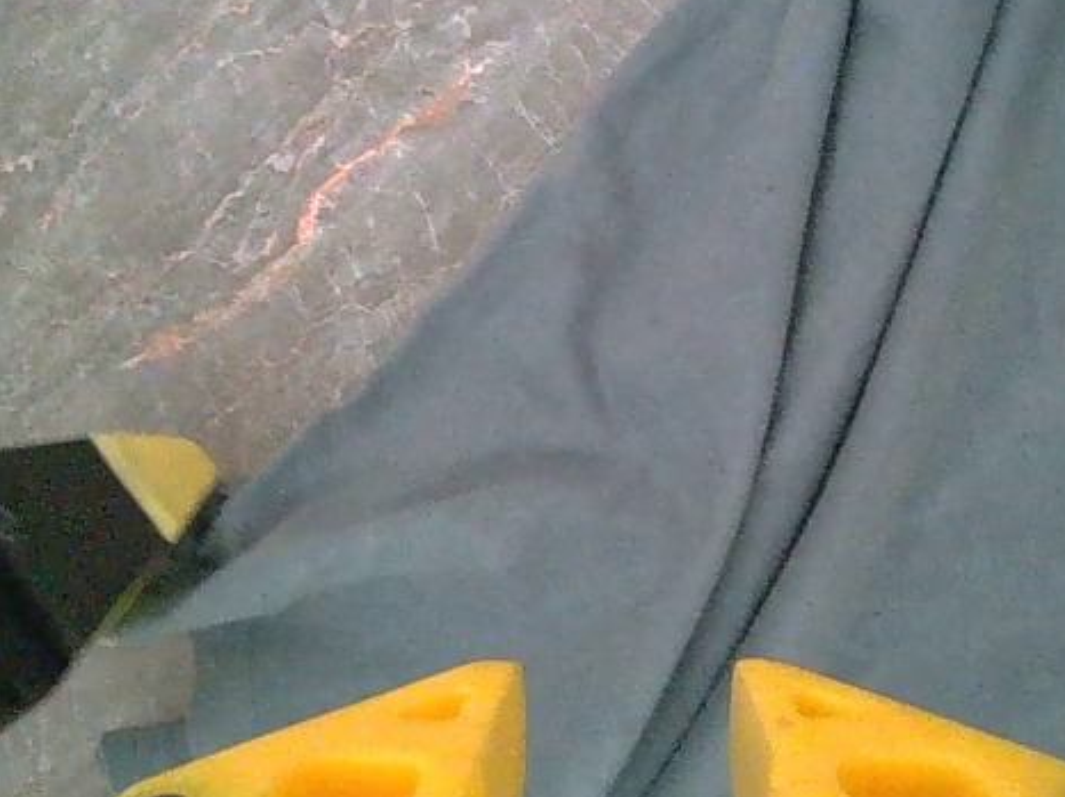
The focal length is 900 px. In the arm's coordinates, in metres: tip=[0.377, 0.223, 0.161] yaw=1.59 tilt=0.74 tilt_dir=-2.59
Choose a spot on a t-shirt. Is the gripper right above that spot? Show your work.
T-shirt: at (915, 284)
Where the gripper would land: (871, 596)
Gap right in the image ≈ 0.014 m
Gap up in the image ≈ 0.077 m
Image right, in the arm's axes = (cos(yaw), sin(yaw)) = (cos(1.59), sin(1.59)) = (-0.019, 1.000)
Image up, in the arm's axes = (-sin(yaw), cos(yaw)) = (-1.000, -0.019)
Move = gap right × image right + gap up × image up = 0.014 × (-0.019, 1.000) + 0.077 × (-1.000, -0.019) = (-0.077, 0.013) m
New position = tip + move = (0.377, 0.223) + (-0.077, 0.013) = (0.300, 0.236) m
Length of the move = √((-0.077)² + 0.013²) = 0.078 m
Lined up (within 0.02 m)? 0.078 ≥ 0.02, so no
